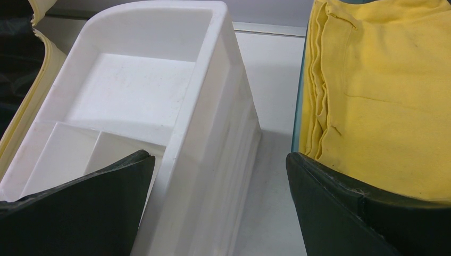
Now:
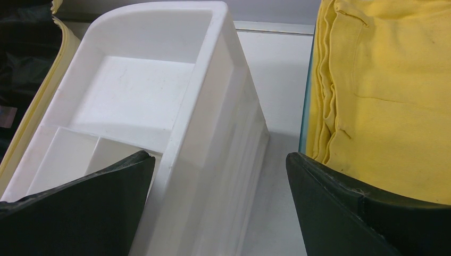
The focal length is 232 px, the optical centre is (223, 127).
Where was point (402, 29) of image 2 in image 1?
[388, 32]
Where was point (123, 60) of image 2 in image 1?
[121, 55]
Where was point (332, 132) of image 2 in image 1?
[323, 129]
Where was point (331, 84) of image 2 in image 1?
[323, 83]
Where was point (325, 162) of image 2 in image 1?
[317, 158]
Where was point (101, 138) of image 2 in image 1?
[103, 132]
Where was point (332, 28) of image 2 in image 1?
[323, 30]
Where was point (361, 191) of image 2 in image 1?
on the gripper
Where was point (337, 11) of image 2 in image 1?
[329, 14]
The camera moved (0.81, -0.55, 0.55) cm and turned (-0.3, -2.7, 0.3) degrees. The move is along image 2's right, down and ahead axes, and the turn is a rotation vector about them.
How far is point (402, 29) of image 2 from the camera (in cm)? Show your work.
In image 1: (388, 32)
Lens distortion: small
Corrected for the turn = (388, 32) rotated by (0.3, 2.7, -0.3) degrees = (405, 26)
Parallax in x = 405 - 402 = 3 px, too small to triangulate
Depth ≈ 30.5 cm
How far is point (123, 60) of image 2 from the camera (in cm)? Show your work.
In image 1: (121, 55)
Lens distortion: small
Corrected for the turn = (121, 55) rotated by (0.3, 2.7, -0.3) degrees = (133, 56)
Parallax in x = 133 - 123 = 10 px
Pixels from centre = 133 - 223 = -90 px
Depth = (focal length · move right - pixels from centre · move ahead) / parallax = (232 · 0.81 - (-90) · 0.55) / 10 = (187.92 - (-49.5)) / 10 = 237.42 / 10 = 23.7 cm
